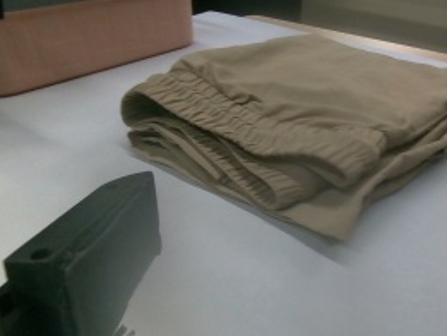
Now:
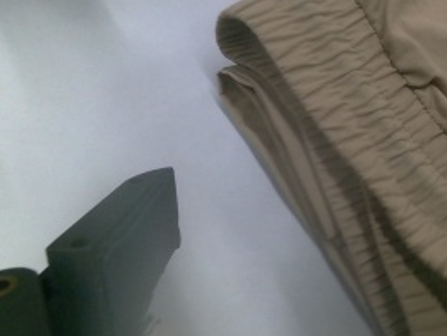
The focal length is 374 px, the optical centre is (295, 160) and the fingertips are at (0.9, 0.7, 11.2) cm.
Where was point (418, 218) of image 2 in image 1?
[259, 144]
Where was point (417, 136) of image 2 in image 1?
[250, 120]
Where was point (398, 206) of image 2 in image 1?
[245, 141]
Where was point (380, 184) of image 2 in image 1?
[232, 136]
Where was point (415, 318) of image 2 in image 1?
[269, 179]
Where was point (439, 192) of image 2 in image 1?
[268, 135]
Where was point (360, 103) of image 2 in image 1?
[210, 110]
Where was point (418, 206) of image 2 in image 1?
[258, 141]
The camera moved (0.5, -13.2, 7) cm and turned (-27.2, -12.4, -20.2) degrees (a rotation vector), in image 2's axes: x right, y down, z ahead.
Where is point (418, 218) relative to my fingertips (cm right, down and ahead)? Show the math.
In image 1: (259, 144)
Lens distortion: small
Without the rotation = (259, 144) rotated by (27.2, 12.4, 20.2) degrees = (385, -49)
Parallax in y = -49 − 218 = -267 px
Pixels from centre = -49 − 160 = -209 px
Depth = (focal length × move down − pixels from centre × move ahead) ÷ parallax = (374 × (-13.2) − (-209) × 7) ÷ (-267) = (-4936.8 − (-1463)) ÷ (-267) = -3473.8 ÷ (-267) = 13.0 cm
Right of the camera = (x − centre x) × depth ÷ focal length = (418 − 295) × 13.0 ÷ 374 = 4.3 cm
Down from the camera = (y − centre y) × depth ÷ focal length = (218 − 160) × 13.0 ÷ 374 = 2.0 cm
Offset = (right, down, depth) − fingertips = (4.3, 2.0, 13.0) − (0.9, 0.7, 11.2) = (3.4, 1.3, 1.8) cm
Between the fingers? no
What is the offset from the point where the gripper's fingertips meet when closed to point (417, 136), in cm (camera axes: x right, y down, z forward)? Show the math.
In image 1: (250, 120)
Lens distortion: small
Without the rotation = (250, 120) rotated by (27.2, 12.4, 20.2) degrees = (386, -84)
Parallax in y = -84 − 136 = -220 px
Pixels from centre = -84 − 160 = -244 px
Depth = (focal length × move down − pixels from centre × move ahead) ÷ parallax = (374 × (-13.2) − (-244) × 7) ÷ (-220) = (-4936.8 − (-1708)) ÷ (-220) = -3228.8 ÷ (-220) = 14.7 cm
Right of the camera = (x − centre x) × depth ÷ focal length = (417 − 295) × 14.7 ÷ 374 = 4.8 cm
Down from the camera = (y − centre y) × depth ÷ focal length = (136 − 160) × 14.7 ÷ 374 = -0.9 cm
Offset = (right, down, depth) − fingertips = (4.8, -0.9, 14.7) − (0.9, 0.7, 11.2) = (3.9, -1.6, 3.5) cm
Between the fingers? no
